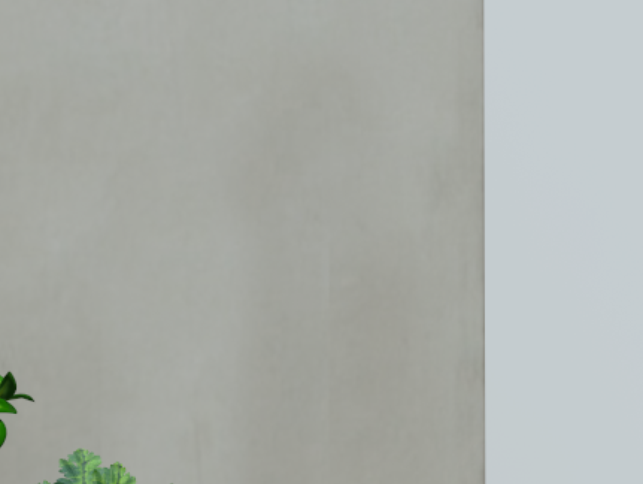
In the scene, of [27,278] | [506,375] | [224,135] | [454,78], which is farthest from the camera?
[506,375]

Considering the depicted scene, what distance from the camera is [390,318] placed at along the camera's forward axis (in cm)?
147

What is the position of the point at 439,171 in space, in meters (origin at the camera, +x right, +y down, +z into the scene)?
(0.13, -0.08, 1.50)

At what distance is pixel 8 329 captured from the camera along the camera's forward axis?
126 centimetres

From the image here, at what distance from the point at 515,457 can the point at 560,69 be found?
0.50 m

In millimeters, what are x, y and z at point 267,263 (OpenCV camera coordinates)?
(-57, 22, 1395)

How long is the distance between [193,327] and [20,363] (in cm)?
18

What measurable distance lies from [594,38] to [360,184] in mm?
473

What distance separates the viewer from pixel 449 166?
1506mm

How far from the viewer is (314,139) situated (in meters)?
1.41

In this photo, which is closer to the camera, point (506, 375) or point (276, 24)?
point (276, 24)

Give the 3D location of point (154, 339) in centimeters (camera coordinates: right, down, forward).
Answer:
(-17, 10, 133)

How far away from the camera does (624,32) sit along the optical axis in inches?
69.0

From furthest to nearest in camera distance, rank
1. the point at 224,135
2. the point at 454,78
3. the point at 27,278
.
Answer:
the point at 454,78 → the point at 224,135 → the point at 27,278

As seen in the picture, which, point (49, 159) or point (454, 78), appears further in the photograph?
point (454, 78)

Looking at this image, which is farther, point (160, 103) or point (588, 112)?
point (588, 112)

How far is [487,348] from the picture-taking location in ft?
5.44

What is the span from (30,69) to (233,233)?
0.89 ft

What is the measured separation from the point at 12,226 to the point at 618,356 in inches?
34.5

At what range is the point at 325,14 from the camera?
1.42 metres

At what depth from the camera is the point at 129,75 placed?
1306 mm

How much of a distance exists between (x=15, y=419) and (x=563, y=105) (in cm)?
82

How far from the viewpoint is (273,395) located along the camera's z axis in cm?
140
